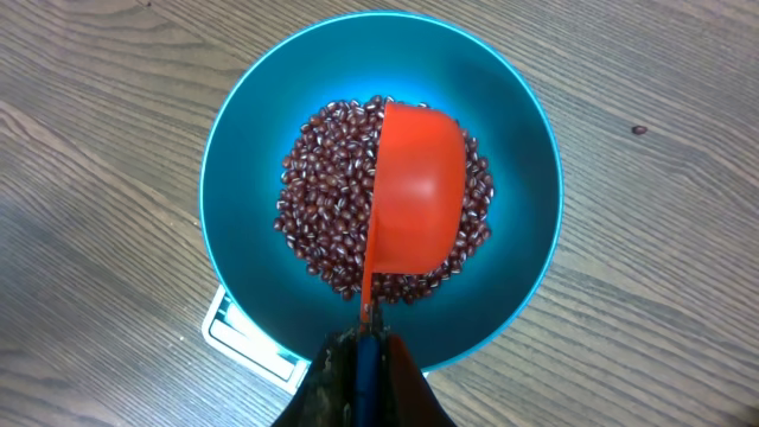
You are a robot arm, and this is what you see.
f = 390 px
Question: Measure longest side of the scoop @ <414, 189>. In centimeters, please. Format: JSON
Answer: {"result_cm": 5.7}

Question: Estimate the distance between the camera and the scoop @ <414, 189>. In centimeters, please. Format: JSON
Answer: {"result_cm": 11.8}

Question: The scoop @ <414, 189> from the bowl @ <243, 135>, distance in centimeters? Format: JSON
Answer: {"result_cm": 11.9}

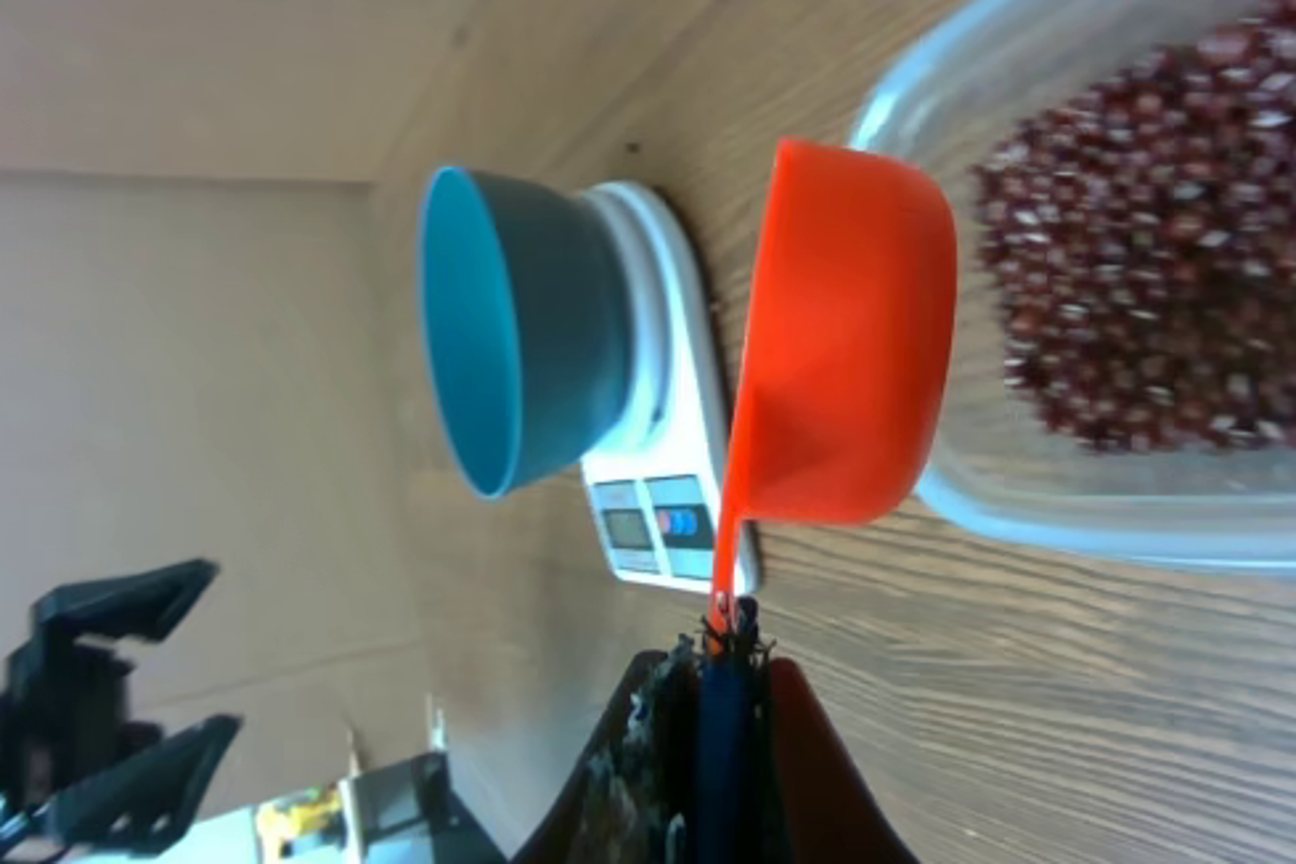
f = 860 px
Question: Estimate the distance between the camera and the tub @ <1228, 520>. In centimeters, please. Format: JSON
Answer: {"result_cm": 14.5}

Question: The tub @ <1228, 520> from the scoop @ <830, 340>, distance in centimeters? Format: JSON
Answer: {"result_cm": 8.0}

